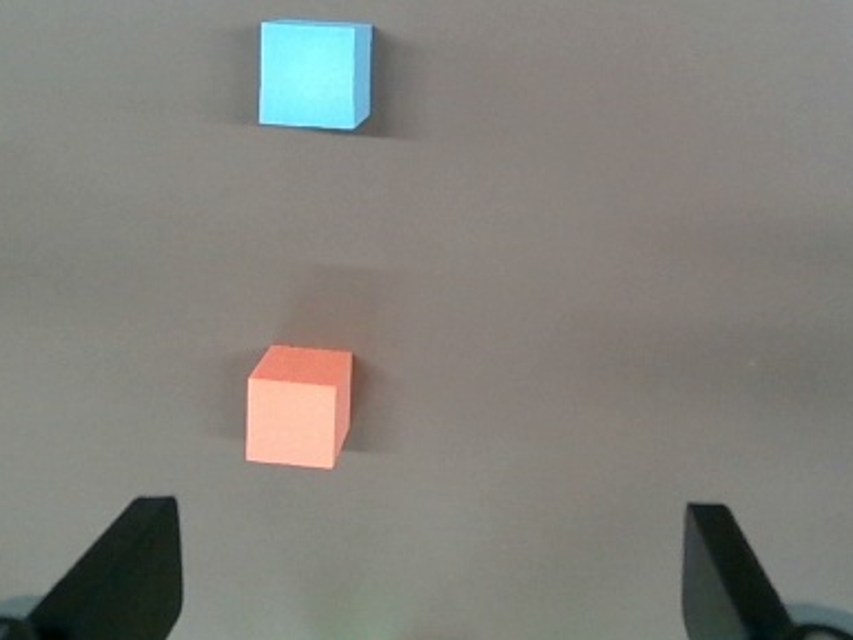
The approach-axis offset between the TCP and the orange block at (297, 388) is 0.404 meters.
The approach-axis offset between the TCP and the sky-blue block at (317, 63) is 0.367 meters.
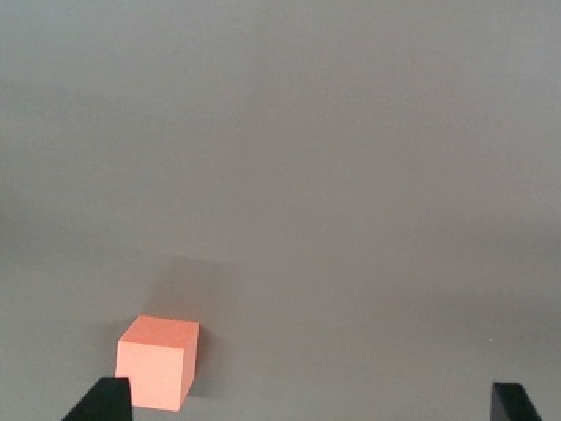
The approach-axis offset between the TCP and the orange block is 0.372 meters.
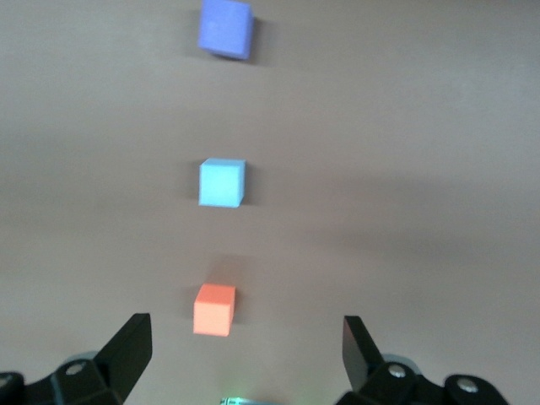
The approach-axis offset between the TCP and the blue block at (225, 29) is 0.295 meters.
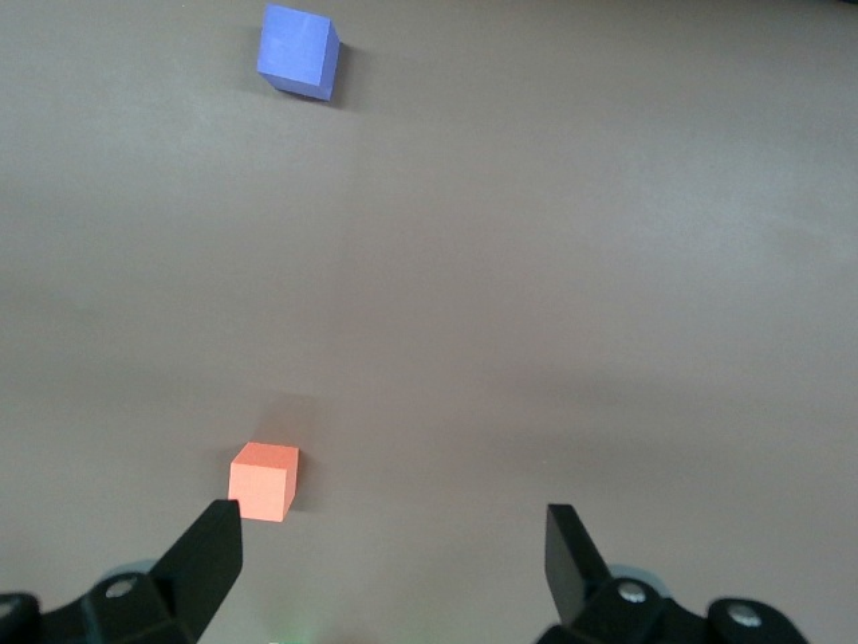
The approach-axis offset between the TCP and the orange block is 0.379 meters.
